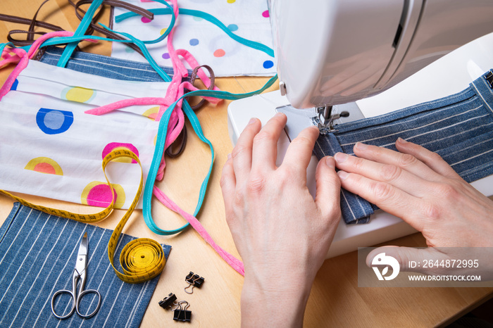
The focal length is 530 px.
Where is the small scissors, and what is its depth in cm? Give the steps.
Position in the image: (78, 280)
Opposite edges: (71, 314), (86, 232)
Apparent size = √((86 - 71)² + (314 - 232)²) = 83 px
Actual size ≈ 9.2 cm
Depth = focal length · actual size / apparent size = 530 · 9.2 / 83 = 58.7 cm
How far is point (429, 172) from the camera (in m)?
0.55
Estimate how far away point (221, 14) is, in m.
0.82
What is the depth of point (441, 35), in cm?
48.4
